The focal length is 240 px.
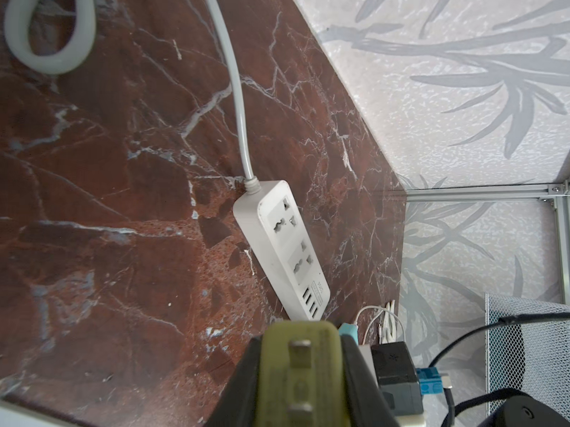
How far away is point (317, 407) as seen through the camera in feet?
0.223

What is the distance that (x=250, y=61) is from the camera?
23.3 centimetres

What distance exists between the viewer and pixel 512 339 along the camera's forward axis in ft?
1.680

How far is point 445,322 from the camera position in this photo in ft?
2.173

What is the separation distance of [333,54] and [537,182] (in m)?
0.661

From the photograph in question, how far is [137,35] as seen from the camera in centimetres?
16.0

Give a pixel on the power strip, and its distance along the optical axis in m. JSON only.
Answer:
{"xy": [280, 244], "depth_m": 0.220}

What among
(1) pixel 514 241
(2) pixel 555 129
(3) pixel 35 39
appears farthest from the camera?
(1) pixel 514 241

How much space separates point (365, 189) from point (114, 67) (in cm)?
41.0

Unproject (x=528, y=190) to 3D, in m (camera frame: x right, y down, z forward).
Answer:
(0.668, -0.059, 0.603)

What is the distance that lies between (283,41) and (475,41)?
27.9 centimetres

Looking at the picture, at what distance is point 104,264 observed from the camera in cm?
14.9

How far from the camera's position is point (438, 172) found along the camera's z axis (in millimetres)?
663

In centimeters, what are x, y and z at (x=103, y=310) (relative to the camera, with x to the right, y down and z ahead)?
(-10.5, 5.3, 14.8)

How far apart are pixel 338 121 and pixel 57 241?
349 mm

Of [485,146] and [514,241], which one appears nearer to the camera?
[485,146]

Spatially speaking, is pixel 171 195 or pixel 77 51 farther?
pixel 171 195

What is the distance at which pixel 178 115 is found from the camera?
0.180m
